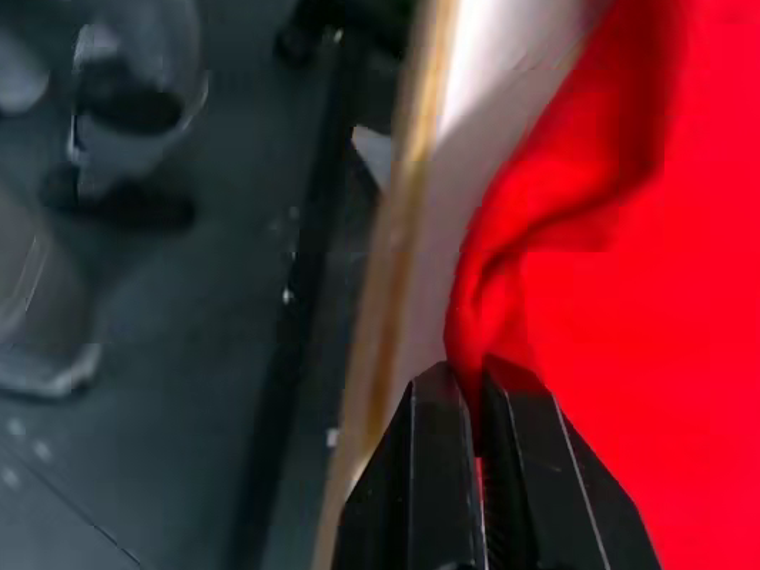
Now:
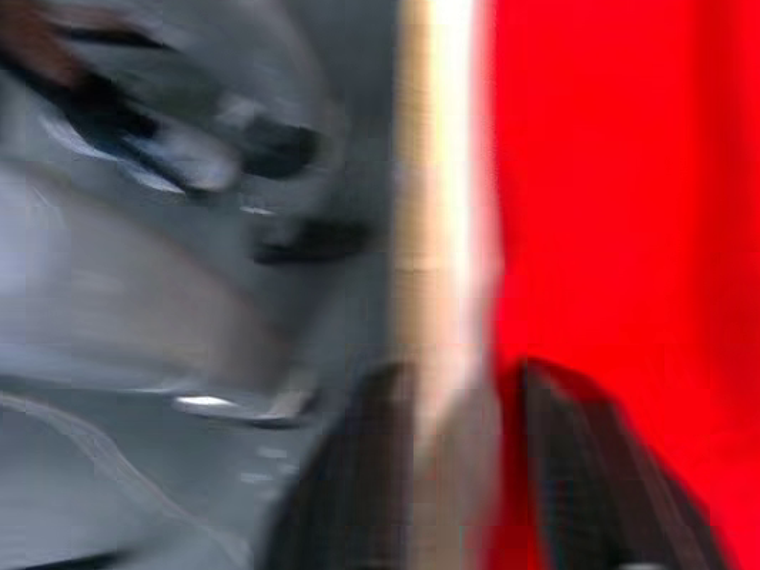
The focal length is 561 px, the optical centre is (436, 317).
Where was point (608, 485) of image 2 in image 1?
on the gripper
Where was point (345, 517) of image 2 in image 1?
on the gripper
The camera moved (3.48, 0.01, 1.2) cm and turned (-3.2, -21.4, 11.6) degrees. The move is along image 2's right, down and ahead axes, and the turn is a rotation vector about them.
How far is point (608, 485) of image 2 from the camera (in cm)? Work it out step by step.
Match in image 1: it moves with the camera, so can't triangulate
Depth ≈ 6.7 cm
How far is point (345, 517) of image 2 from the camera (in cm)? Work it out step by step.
Match in image 1: it moves with the camera, so can't triangulate
Depth ≈ 6.5 cm
